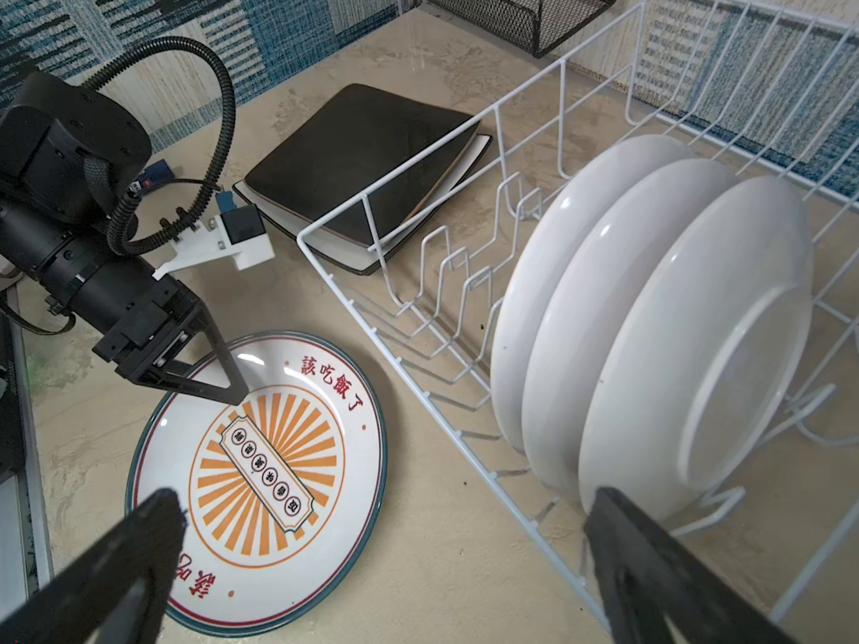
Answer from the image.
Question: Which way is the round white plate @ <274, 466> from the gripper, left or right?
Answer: Left.

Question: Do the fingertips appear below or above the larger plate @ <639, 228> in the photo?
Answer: The fingertips appear below the larger plate @ <639, 228> in the photo.

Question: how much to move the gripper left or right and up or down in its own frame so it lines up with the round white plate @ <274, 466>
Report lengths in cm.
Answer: Move the gripper 8.5 cm to the left and 18.5 cm down.

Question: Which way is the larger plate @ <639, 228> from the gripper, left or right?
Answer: Right.

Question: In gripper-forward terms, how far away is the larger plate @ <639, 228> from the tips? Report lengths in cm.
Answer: Something like 11.7 cm.

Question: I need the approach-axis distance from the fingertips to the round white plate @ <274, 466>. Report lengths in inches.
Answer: Something like 6.8 in.

